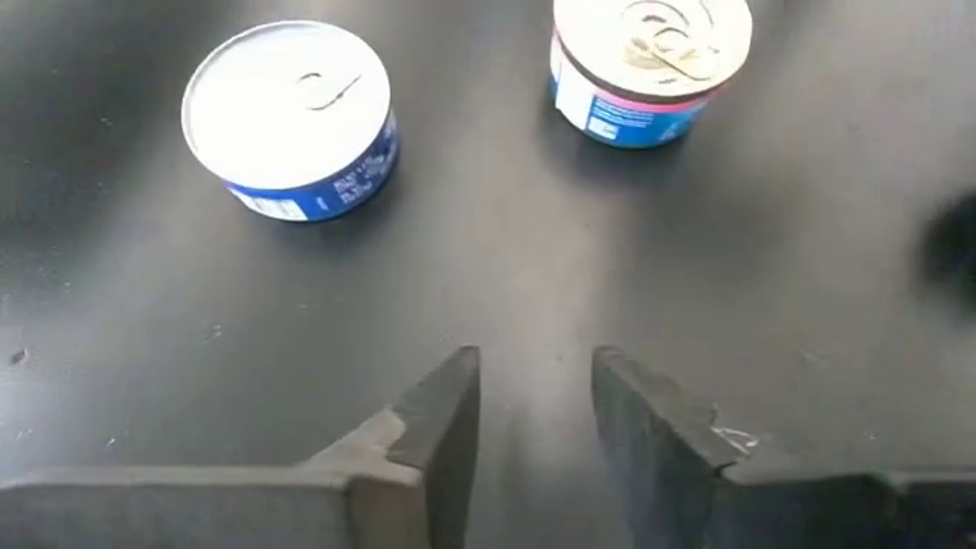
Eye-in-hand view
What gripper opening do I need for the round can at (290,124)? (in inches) 3.6 inches
